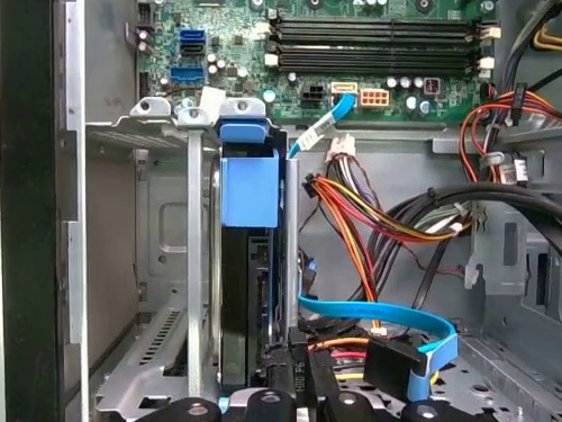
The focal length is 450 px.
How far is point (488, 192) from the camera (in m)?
0.255
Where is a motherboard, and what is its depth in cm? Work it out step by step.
Pixel: (296, 16)
Opposite edges: (138, 23), (496, 23)
Apparent span = 496 - 138 = 358 px
Physical span ~ 24.4 cm
Distance from the camera = focal length * physical span / apparent span = 450 * 24.4 / 358 = 30.7 cm
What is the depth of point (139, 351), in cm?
24.0
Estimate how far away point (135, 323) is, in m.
0.304
